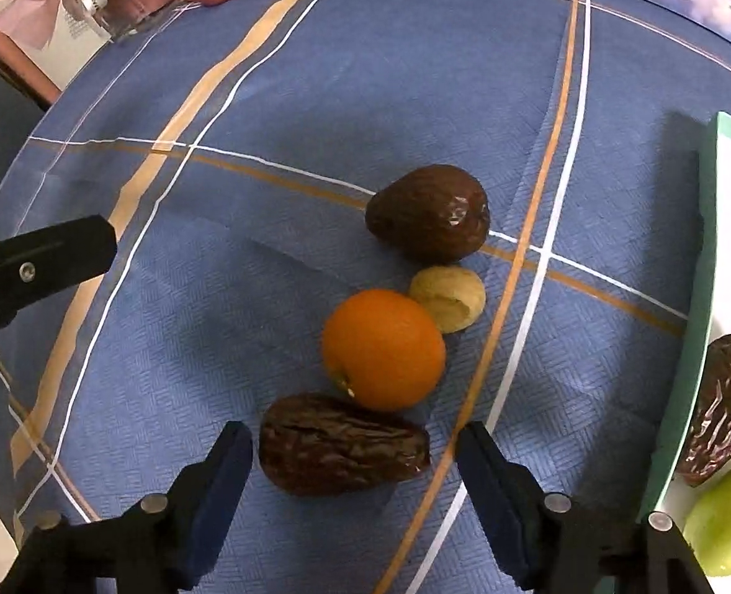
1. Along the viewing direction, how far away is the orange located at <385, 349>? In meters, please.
approx. 0.104 m
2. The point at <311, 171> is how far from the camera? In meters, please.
approx. 0.173 m
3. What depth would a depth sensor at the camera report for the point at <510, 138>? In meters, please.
approx. 0.154 m
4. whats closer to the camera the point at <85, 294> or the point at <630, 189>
the point at <630, 189>
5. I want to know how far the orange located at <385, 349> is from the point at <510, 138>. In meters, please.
approx. 0.117 m
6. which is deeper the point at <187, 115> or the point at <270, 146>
the point at <187, 115>
